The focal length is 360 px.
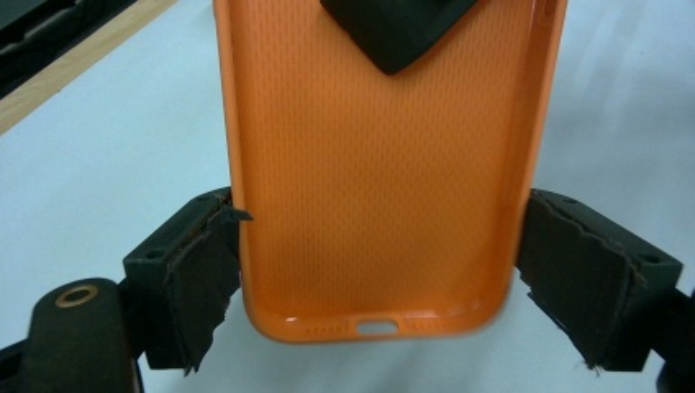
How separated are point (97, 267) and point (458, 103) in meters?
0.237

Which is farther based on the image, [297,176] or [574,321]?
[297,176]

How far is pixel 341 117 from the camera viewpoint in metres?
0.089

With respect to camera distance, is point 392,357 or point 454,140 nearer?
point 454,140

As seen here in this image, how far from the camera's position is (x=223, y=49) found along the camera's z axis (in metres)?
0.078

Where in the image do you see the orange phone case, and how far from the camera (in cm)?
(386, 172), 9.3 cm

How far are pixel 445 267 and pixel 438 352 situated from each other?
0.300ft

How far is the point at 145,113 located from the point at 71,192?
8.2 centimetres

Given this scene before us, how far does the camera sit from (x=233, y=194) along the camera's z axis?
8.7 centimetres

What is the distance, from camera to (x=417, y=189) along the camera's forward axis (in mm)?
94

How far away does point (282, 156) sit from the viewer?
0.301 feet

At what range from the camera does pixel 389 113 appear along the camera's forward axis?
0.291 ft

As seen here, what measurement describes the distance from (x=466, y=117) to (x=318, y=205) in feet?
0.144

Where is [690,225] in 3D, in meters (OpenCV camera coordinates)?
(0.179, 0.015, 0.184)

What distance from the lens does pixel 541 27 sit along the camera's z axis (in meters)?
0.082

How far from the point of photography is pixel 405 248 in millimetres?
97

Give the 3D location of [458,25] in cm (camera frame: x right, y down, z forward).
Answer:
(2.5, -3.9, 8.1)

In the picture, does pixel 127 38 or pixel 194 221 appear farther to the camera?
pixel 127 38
